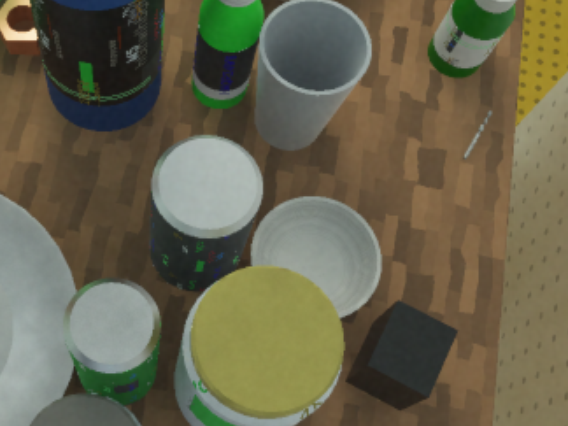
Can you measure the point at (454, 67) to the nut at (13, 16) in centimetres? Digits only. 34.5
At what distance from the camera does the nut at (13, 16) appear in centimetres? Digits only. 63.1
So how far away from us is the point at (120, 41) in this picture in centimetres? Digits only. 51.4
